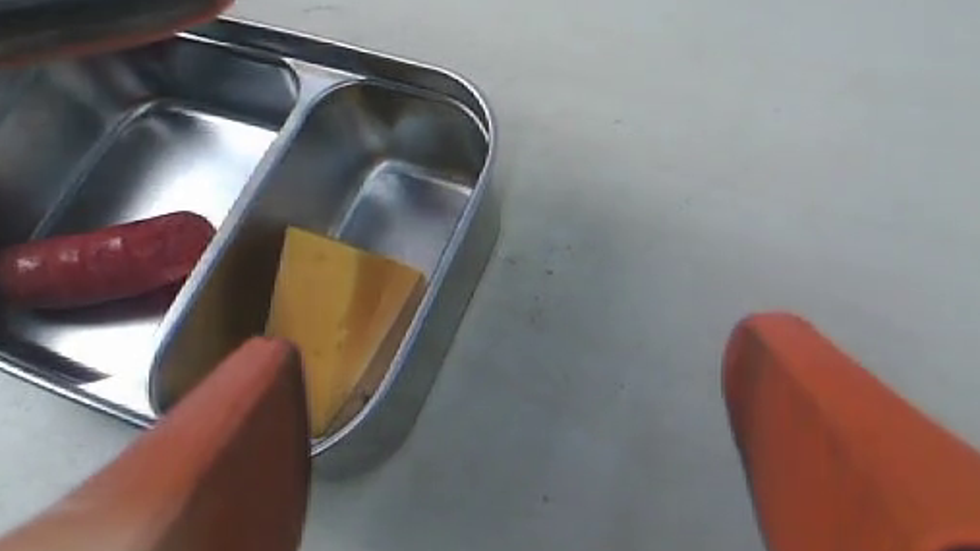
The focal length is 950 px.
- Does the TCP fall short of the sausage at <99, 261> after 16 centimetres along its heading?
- Yes.
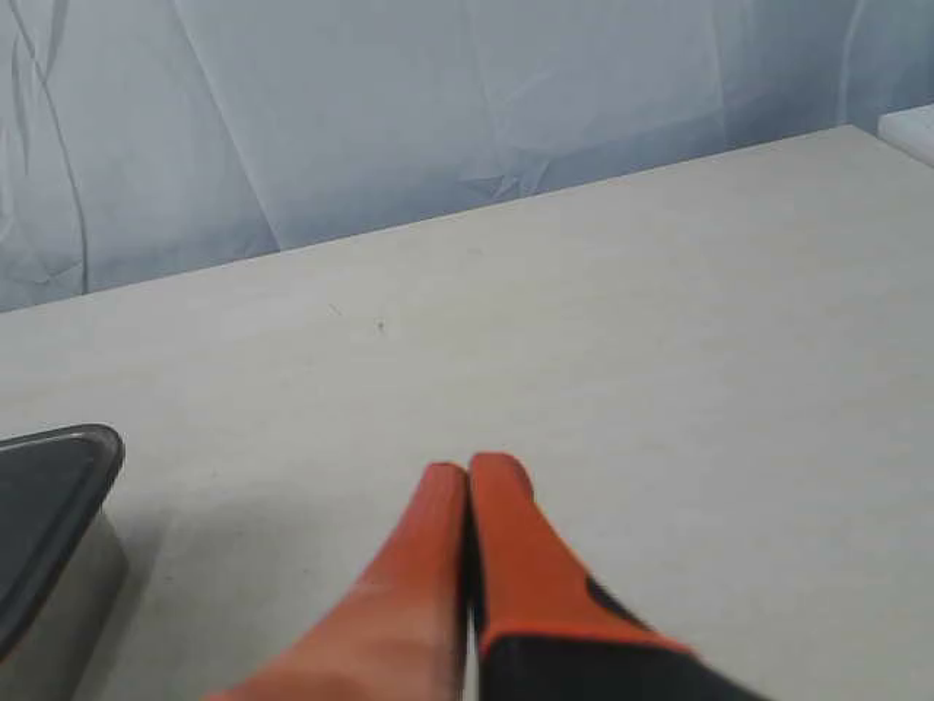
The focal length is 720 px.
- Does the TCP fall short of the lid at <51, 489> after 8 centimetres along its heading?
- Yes.
